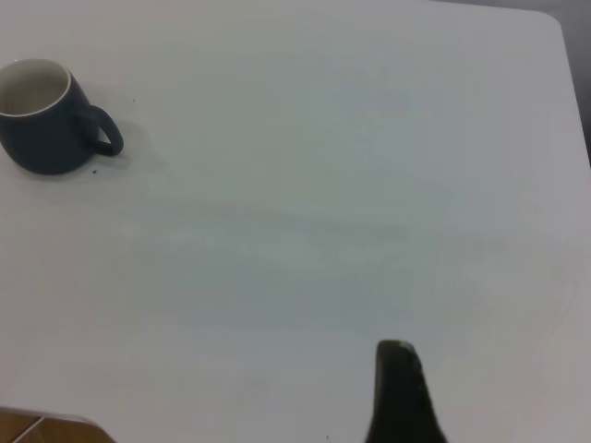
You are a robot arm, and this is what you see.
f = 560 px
Which is farther away in this picture, the spot at [313, 375] or the spot at [228, 131]? Answer in a sentence.

Of the spot at [313, 375] and the spot at [228, 131], the one farther from the camera is the spot at [228, 131].

The spot at [423, 229] — depth? Round it. Answer in a sentence.

The distance from the camera to the spot at [423, 229] is 0.53 meters.

Find the distance between the spot at [423, 229] and the spot at [290, 49]. Round it. Answer in a sentence.

The real-world distance between the spot at [423, 229] and the spot at [290, 49] is approximately 0.27 meters.

Tell me how far into the scene the spot at [110, 91] sits, measured from the camera. Round it. Answer in a sentence.

The spot at [110, 91] is at a depth of 0.61 meters.

Out of the spot at [290, 49] and the spot at [199, 381], which is closer in? Answer in a sentence.

When the spot at [290, 49] and the spot at [199, 381] are compared by distance to the camera, the closer is the spot at [199, 381].

